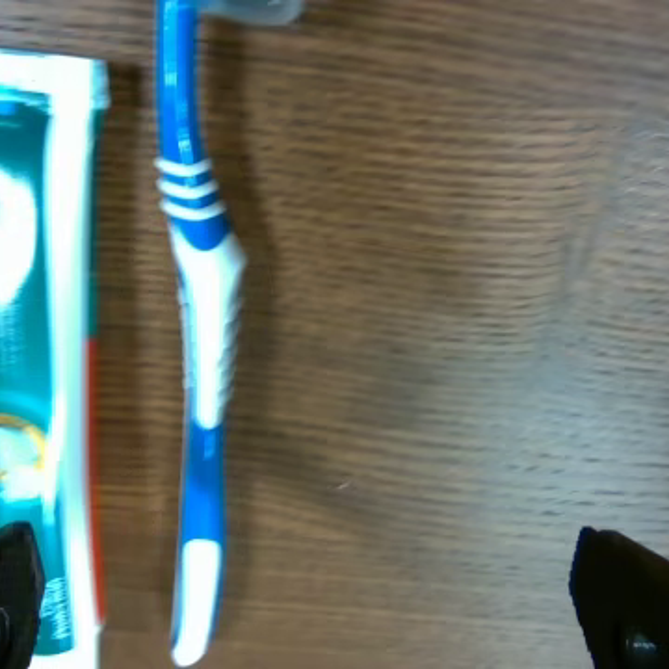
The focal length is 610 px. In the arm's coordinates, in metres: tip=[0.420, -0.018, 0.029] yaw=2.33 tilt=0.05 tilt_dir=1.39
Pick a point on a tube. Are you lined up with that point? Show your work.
Tube: pixel (2, 108)
Going straight down, the gripper lands at: (316, 412)
Offset right in the picture ≈ -0.050 m
Offset up in the picture ≈ 0.063 m
Picture right, in the arm's axes = (cos(yaw), sin(yaw)) = (cos(2.33), sin(2.33)) = (-0.688, 0.725)
Picture up, in the arm's axes = (-sin(yaw), cos(yaw)) = (-0.725, -0.688)
Move = offset right · picture right + offset up · picture up = -0.050 · (-0.688, 0.725) + 0.063 · (-0.725, -0.688) = (-0.011, -0.080) m
Goal = tip + move = (0.420, -0.018) + (-0.011, -0.080) = (0.409, -0.098) m
Distance to move = √((-0.011)² + (-0.080)²) = 0.081 m
Lined up (within 0.02 m)? 0.081 ≥ 0.02, so no
